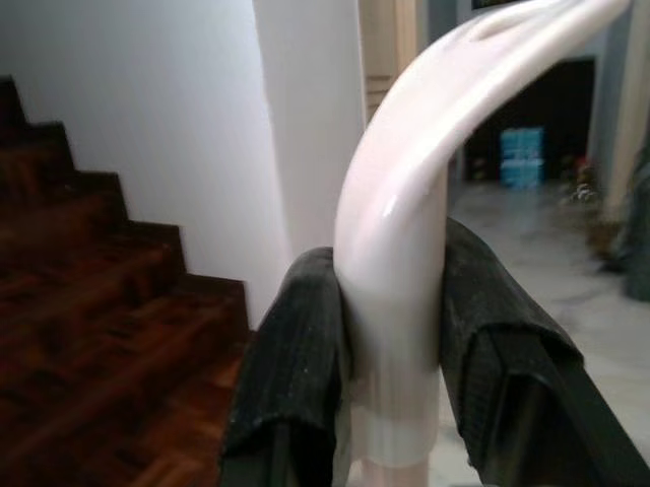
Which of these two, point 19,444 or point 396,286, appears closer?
point 396,286

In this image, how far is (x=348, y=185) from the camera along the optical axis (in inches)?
2.86

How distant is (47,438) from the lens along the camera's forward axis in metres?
0.767

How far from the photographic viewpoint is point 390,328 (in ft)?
0.239

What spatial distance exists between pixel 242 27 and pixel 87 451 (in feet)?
3.079

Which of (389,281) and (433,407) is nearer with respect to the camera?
(389,281)

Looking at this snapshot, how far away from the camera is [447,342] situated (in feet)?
0.217

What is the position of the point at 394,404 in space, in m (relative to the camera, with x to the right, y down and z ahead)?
(0.014, 0.035, 0.085)

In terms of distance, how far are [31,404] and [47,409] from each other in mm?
36

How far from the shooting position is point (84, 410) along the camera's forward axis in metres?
0.810

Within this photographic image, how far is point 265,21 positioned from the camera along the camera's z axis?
0.870 m

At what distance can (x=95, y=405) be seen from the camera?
82.9 cm

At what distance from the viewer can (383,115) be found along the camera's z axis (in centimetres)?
6.8

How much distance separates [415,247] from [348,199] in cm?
1.4

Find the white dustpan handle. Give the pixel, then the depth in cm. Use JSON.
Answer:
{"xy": [406, 213], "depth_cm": 6.4}

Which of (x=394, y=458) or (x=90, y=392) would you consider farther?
(x=90, y=392)

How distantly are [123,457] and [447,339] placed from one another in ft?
3.211

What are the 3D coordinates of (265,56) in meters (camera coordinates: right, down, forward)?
(-0.132, -0.397, 0.881)
